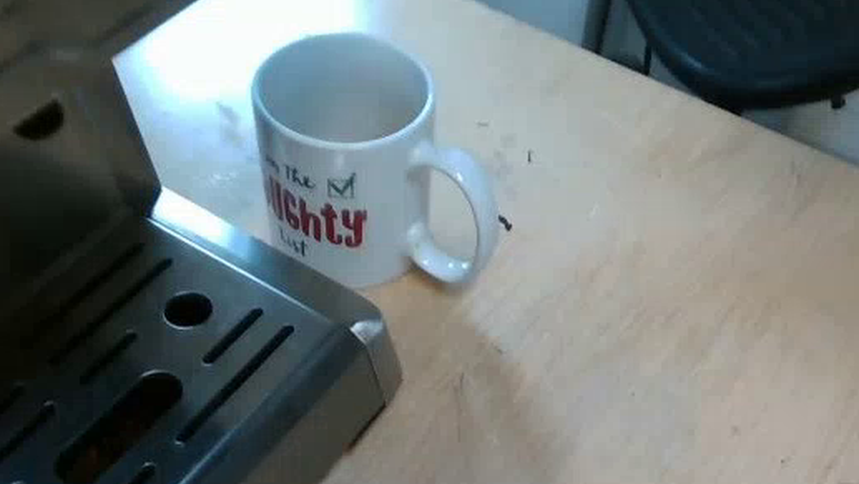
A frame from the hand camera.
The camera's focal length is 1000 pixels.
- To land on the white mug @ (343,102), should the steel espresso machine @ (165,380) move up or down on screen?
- up
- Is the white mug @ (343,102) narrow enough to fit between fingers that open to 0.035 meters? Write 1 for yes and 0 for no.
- 0
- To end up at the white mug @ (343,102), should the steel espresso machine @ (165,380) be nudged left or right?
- right
